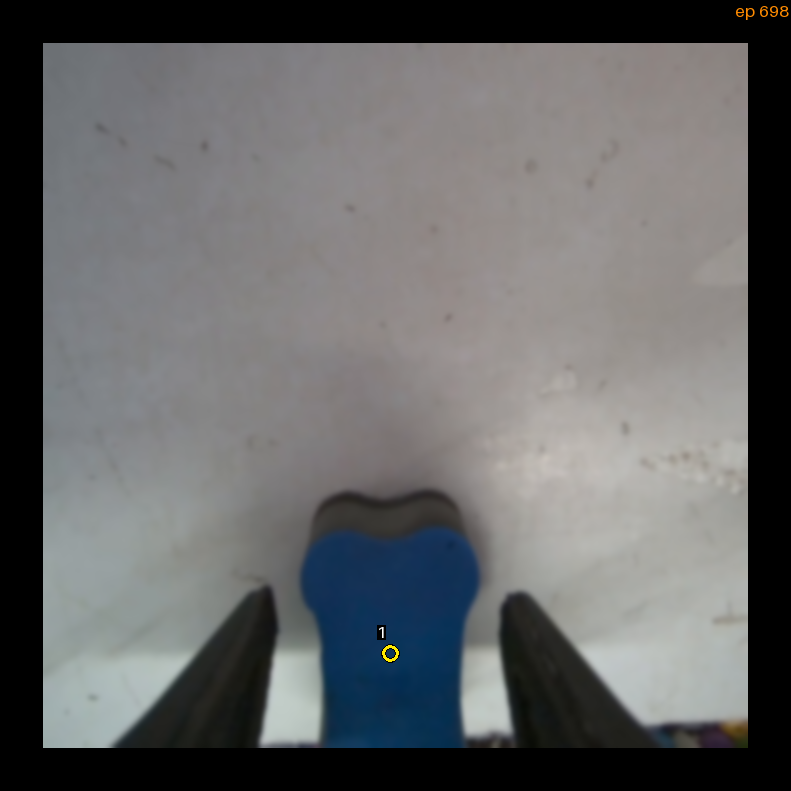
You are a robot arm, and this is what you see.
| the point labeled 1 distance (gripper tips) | 10 millimetres |
